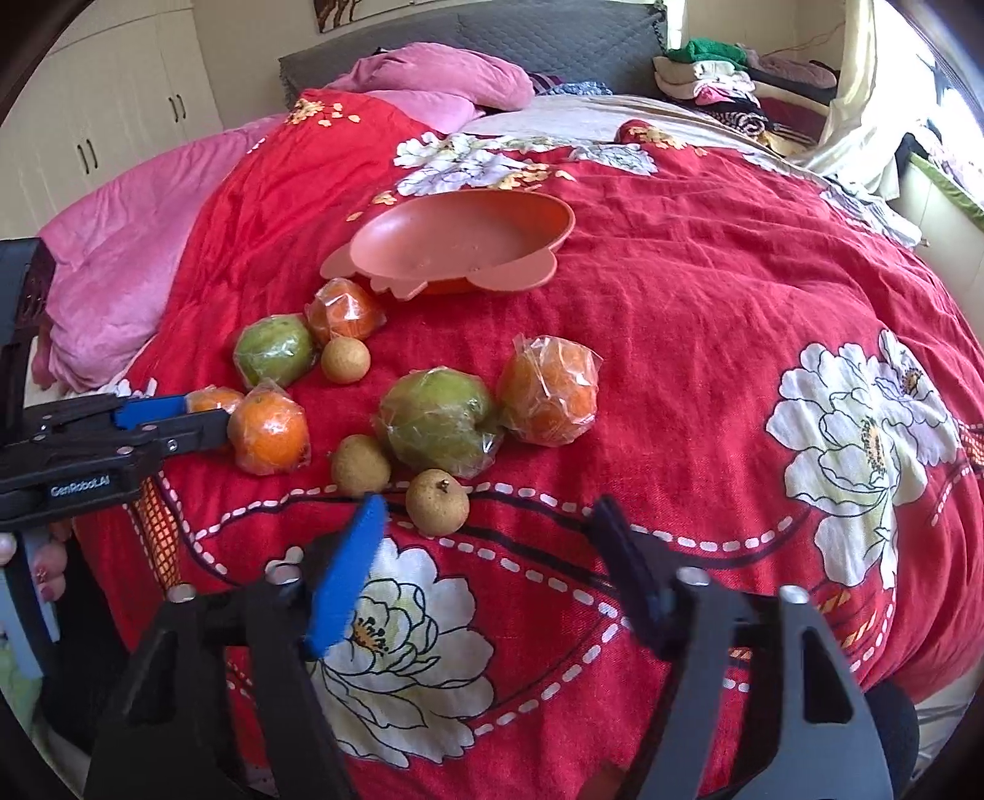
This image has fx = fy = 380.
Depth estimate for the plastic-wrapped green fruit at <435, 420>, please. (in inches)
5.2 in
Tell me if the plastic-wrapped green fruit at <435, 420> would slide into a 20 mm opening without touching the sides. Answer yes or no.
no
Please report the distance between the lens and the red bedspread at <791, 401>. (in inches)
4.9 in
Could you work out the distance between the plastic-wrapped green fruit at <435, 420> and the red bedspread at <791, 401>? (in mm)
151 mm
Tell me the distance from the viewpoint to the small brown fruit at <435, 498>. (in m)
0.128 m
